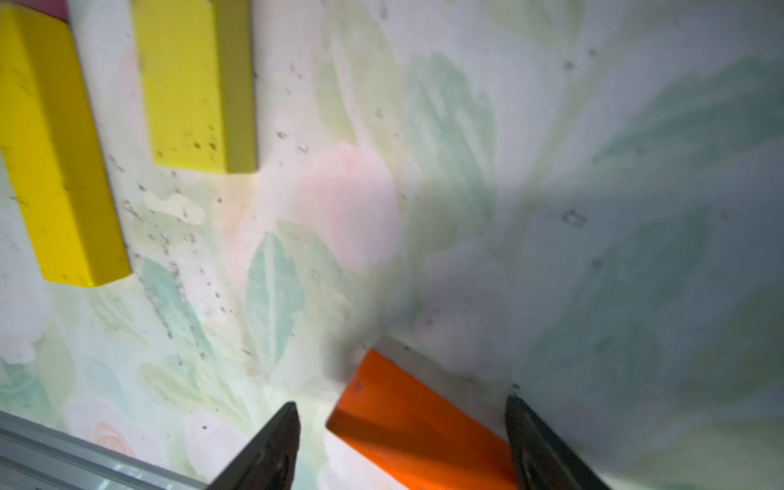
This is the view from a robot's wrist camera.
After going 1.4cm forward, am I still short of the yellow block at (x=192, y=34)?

yes

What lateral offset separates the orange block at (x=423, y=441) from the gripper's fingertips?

0.9cm right

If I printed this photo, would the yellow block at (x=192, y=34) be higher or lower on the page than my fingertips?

higher

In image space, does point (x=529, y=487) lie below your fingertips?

yes

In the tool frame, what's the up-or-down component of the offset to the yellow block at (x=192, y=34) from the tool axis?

10.4cm up

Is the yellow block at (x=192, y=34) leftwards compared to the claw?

yes

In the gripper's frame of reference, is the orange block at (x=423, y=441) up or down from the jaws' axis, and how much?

0.5cm down

